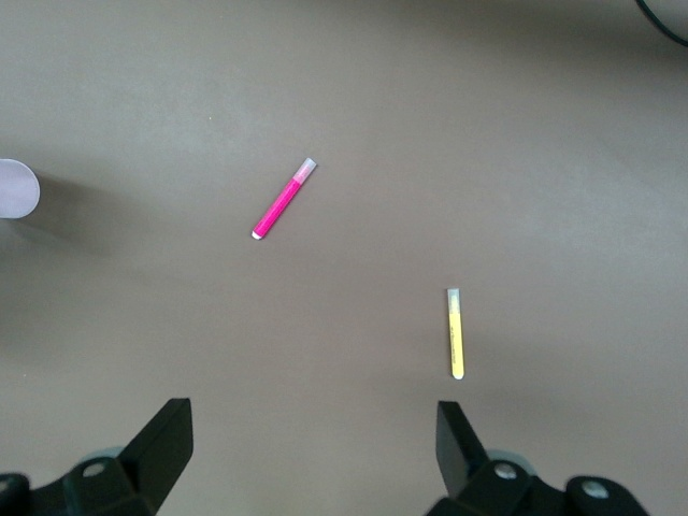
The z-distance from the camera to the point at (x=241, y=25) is 55.7 cm.
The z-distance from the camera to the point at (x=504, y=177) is 57.8 cm.
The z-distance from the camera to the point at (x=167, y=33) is 55.8 cm.
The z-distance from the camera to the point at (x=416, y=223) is 58.5 cm.
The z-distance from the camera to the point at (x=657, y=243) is 58.7 cm.
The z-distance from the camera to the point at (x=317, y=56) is 56.1 cm.
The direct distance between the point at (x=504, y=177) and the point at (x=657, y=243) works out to 24.1 cm.
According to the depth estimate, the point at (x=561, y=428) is 61.7 cm from the camera.
